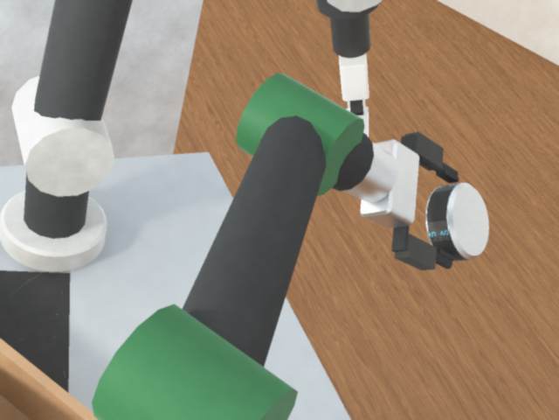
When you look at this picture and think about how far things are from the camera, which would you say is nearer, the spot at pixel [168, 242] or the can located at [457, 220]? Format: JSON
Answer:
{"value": "can located at [457, 220]"}
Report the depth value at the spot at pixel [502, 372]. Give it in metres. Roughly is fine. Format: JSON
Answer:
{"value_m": 2.4}
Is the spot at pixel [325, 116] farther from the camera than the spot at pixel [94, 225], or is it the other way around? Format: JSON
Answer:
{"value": "spot at pixel [94, 225]"}
